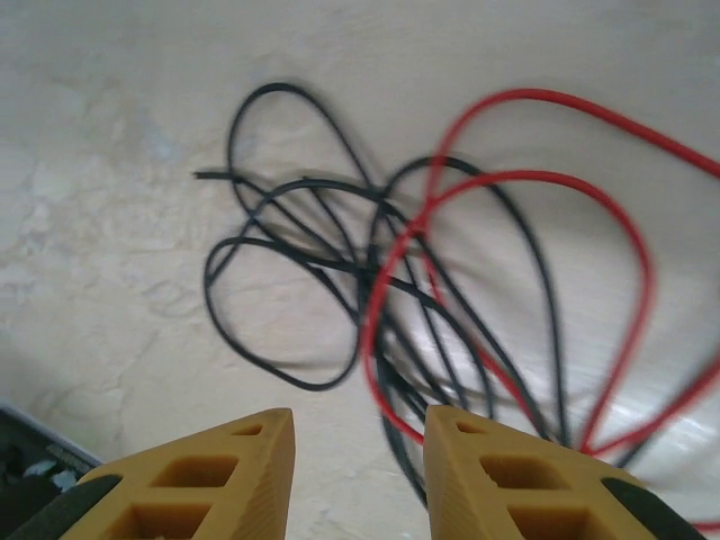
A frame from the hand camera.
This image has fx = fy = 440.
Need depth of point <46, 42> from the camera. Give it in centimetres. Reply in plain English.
From the viewpoint of this photo, point <46, 42> is 23.5 centimetres away.
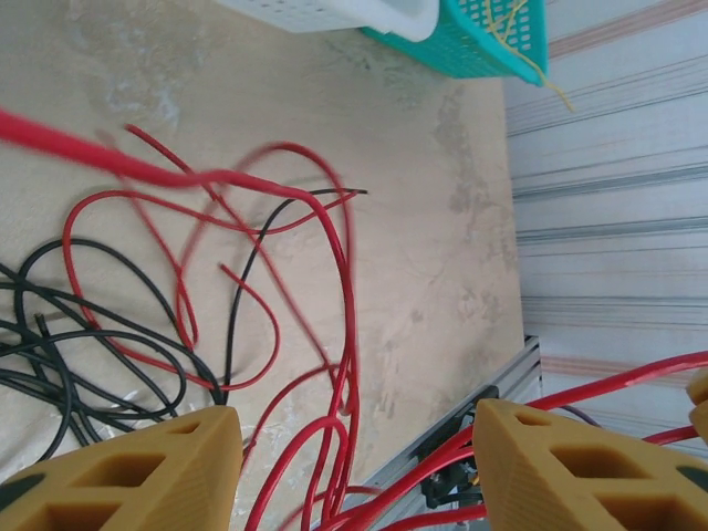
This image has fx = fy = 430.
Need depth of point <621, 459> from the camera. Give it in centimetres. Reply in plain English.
From the viewpoint of this photo, point <621, 459> is 6.7 centimetres away.
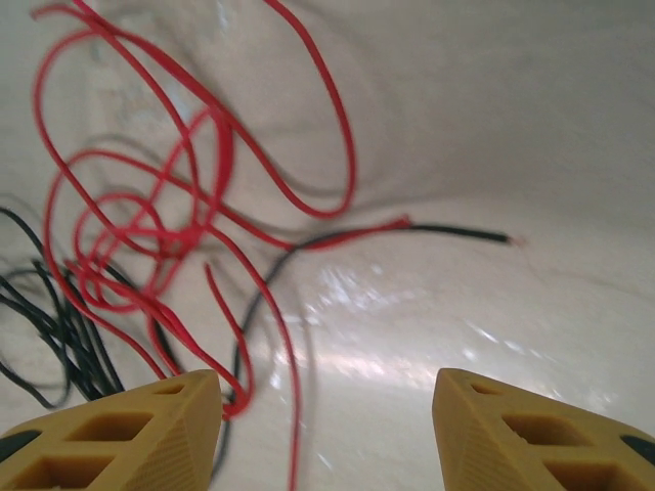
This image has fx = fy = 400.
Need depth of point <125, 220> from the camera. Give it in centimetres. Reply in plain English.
From the viewpoint of this photo, point <125, 220> is 20.2 centimetres away.
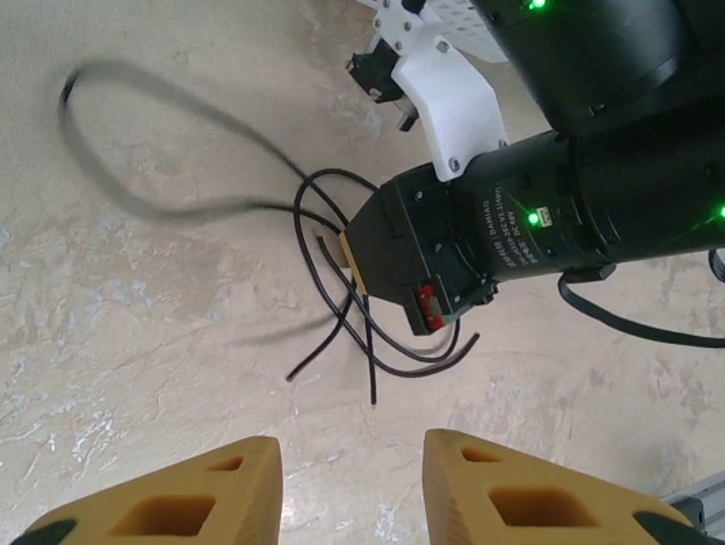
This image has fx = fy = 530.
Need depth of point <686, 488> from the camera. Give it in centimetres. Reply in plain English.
From the viewpoint of this photo, point <686, 488> is 56.3 centimetres away.
